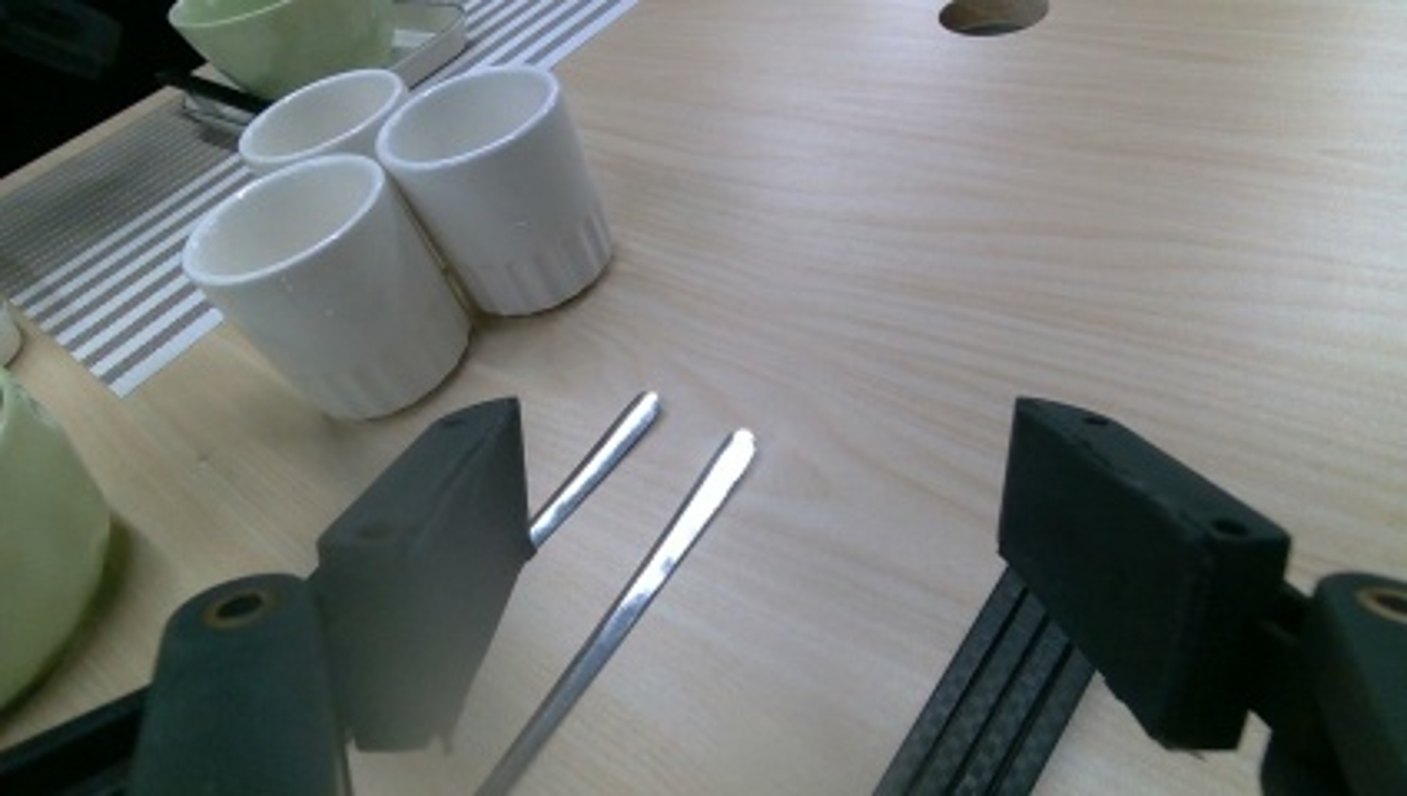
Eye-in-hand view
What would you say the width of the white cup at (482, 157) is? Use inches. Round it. Probably around 2 inches.
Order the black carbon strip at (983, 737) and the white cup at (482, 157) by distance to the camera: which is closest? the black carbon strip
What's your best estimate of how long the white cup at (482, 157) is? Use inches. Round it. Roughly 3 inches.
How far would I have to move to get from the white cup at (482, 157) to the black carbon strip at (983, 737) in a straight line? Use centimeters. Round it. Just about 20 centimeters.
